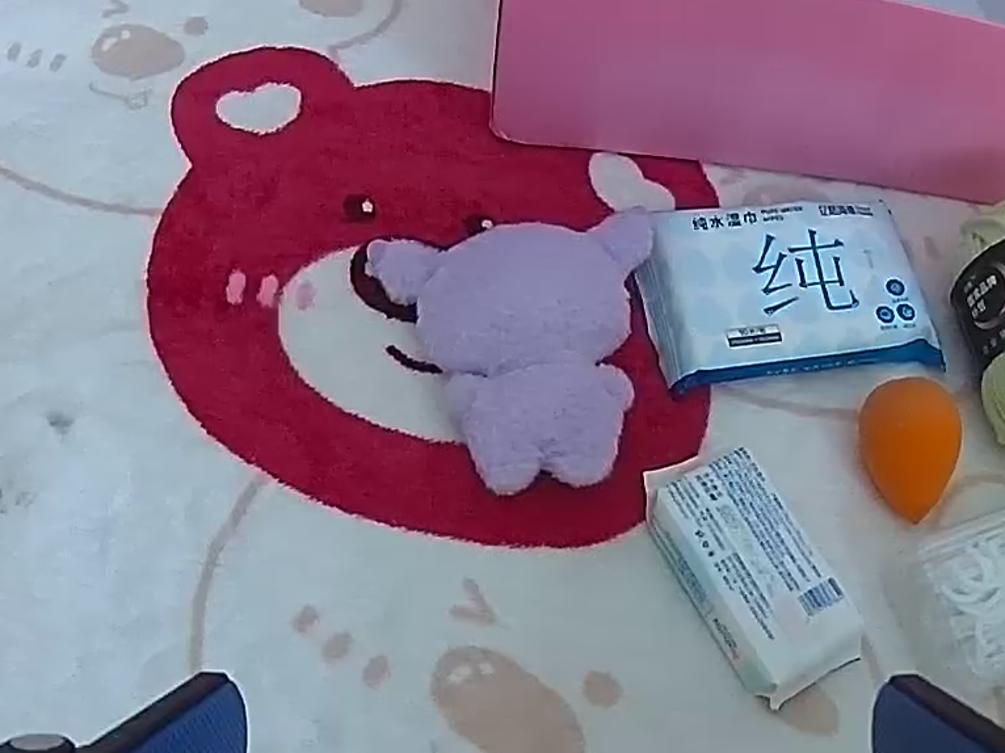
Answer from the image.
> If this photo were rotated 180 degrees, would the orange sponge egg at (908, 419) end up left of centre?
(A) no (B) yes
B
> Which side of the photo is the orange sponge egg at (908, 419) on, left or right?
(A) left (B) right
B
